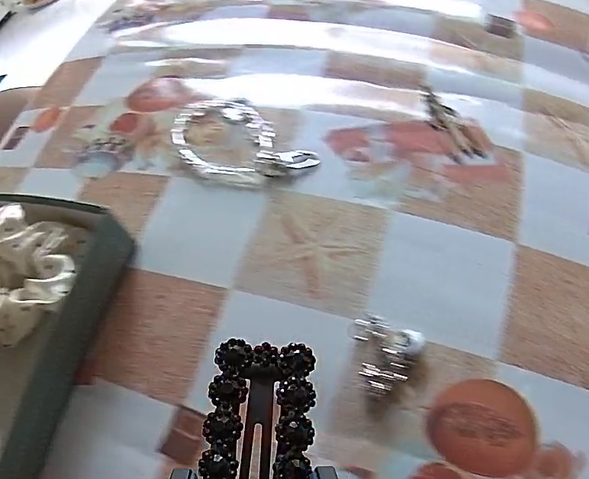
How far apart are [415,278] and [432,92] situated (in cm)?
13.4

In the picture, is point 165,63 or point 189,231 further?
point 165,63

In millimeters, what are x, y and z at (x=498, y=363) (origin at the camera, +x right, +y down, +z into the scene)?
(93, 50, 192)

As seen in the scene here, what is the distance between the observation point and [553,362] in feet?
0.62

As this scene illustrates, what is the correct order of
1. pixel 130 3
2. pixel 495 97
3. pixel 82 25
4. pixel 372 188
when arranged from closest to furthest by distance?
pixel 372 188, pixel 495 97, pixel 130 3, pixel 82 25

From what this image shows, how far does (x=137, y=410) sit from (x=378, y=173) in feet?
0.58

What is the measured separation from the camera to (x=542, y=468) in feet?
0.54

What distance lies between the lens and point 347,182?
0.26m

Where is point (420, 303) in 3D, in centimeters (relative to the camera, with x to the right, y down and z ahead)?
(5.9, 2.8, 21.3)

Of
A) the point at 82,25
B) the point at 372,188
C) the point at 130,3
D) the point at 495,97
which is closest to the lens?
the point at 372,188

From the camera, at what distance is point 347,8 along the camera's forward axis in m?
0.34

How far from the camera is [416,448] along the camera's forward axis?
179 millimetres

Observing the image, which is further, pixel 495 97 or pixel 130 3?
pixel 130 3

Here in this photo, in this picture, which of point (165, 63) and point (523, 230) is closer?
point (523, 230)

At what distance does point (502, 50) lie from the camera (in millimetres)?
297

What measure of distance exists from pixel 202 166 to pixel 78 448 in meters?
0.17

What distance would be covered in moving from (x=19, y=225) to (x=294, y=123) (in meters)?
0.17

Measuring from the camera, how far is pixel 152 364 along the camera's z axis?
21.9cm

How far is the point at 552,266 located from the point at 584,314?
1.12 inches

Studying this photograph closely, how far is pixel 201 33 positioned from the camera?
360 mm

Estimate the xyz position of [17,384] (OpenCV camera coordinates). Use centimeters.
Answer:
(-15.6, 7.4, 22.1)

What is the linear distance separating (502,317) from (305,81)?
19.3cm

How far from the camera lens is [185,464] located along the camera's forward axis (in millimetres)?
190
